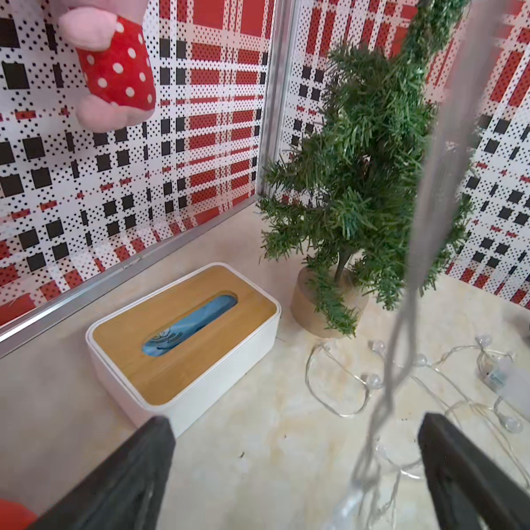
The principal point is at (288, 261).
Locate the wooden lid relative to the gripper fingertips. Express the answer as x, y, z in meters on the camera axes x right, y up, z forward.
(-0.121, -0.048, 0.177)
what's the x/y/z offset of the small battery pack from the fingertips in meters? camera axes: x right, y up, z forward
(0.294, -0.101, 0.312)
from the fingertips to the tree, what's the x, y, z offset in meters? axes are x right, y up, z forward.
(0.065, 0.149, 0.233)
